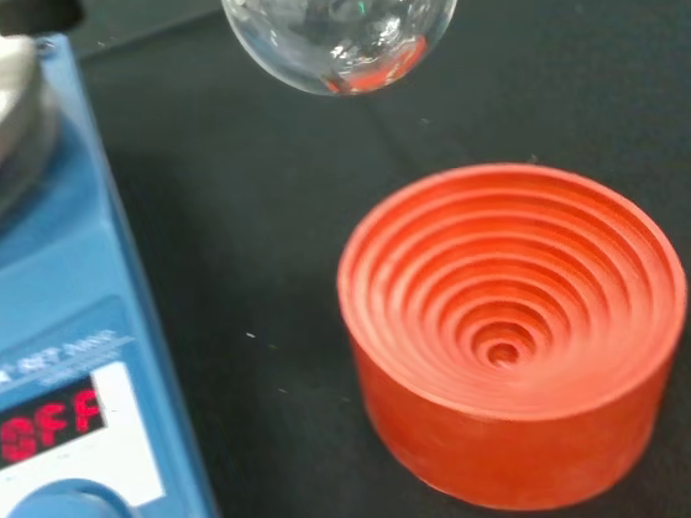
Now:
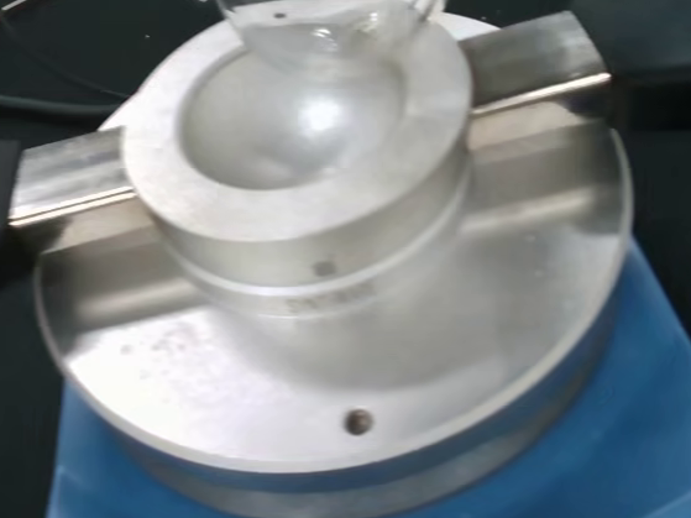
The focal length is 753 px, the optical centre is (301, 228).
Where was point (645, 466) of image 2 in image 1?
[42, 242]
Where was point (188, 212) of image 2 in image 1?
out of view
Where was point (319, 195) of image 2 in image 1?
out of view
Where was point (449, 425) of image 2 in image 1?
out of view
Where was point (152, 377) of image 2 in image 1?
out of view
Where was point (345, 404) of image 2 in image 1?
out of view
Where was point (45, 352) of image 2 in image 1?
out of view
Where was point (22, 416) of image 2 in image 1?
out of view
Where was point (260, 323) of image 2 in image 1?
out of view
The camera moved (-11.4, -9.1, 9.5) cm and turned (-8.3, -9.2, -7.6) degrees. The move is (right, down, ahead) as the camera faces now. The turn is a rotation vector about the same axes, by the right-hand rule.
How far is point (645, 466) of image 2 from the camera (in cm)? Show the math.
In image 1: (42, 242)
Lens distortion: small
Corrected for the turn = (42, 242) rotated by (8.3, 9.2, 7.6) degrees = (177, 109)
Disparity in x = 177 - 645 = -468 px
Pixels from centre = 177 - 301 = -124 px
Depth = (focal length * move right - pixels from centre * move ahead) / disparity = (753 * (-11.4) - (-124) * 9.5) / (-468) = (-8584.2 - (-1178)) / (-468) = -7406.2 / (-468) = 15.8 cm
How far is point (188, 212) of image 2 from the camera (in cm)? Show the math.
In image 1: out of view, so can't triangulate
Estimated depth ≈ 15.2 cm
